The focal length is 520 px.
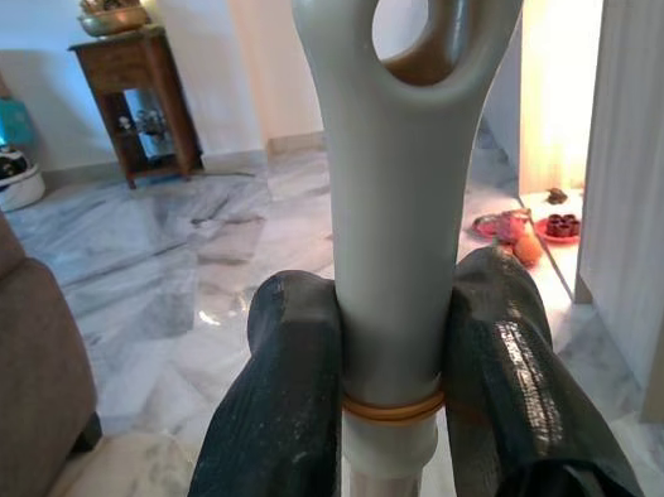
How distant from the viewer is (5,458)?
85.8cm

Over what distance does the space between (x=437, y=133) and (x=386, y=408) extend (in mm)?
50

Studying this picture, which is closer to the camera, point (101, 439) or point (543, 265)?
point (101, 439)

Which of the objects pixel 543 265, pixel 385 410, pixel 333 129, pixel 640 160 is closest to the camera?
pixel 333 129

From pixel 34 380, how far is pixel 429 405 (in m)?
1.016

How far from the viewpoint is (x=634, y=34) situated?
0.843m

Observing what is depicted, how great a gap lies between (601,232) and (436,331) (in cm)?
110.8

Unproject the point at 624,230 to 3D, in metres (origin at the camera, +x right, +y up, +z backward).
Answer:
(0.543, 0.035, -0.932)

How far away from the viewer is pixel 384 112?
6.4cm

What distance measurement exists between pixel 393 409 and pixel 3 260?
3.270 feet

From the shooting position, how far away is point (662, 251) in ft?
2.619

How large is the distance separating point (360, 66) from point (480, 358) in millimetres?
42

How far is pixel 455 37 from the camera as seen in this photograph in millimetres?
68

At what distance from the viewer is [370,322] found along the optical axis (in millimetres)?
83

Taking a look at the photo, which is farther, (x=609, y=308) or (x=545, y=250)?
(x=545, y=250)

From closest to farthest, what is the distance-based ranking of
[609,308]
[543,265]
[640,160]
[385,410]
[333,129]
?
1. [333,129]
2. [385,410]
3. [640,160]
4. [609,308]
5. [543,265]

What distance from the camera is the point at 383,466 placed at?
0.103 m

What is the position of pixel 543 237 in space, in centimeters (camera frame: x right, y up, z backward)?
(62.4, 3.2, -149.2)

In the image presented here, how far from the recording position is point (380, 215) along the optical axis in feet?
0.239

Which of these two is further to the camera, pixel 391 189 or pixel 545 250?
pixel 545 250

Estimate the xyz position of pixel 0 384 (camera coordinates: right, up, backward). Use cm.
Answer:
(-54.4, -22.4, -85.8)

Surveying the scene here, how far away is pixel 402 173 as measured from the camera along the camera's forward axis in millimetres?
69

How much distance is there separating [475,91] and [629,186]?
0.981 meters
